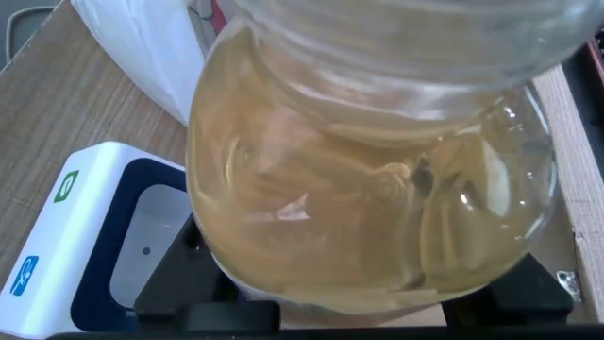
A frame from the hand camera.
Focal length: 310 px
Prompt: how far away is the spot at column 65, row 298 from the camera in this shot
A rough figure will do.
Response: The camera is 12 centimeters from the spot at column 65, row 298.

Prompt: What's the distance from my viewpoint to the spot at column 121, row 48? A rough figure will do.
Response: 20 centimeters or so.

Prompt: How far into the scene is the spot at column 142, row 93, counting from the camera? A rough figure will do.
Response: About 23 centimeters from the camera.

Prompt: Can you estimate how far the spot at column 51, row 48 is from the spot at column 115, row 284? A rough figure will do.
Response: It's about 15 centimeters.

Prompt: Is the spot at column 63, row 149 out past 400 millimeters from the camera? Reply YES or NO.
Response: NO.

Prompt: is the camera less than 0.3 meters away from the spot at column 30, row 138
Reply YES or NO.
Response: YES.

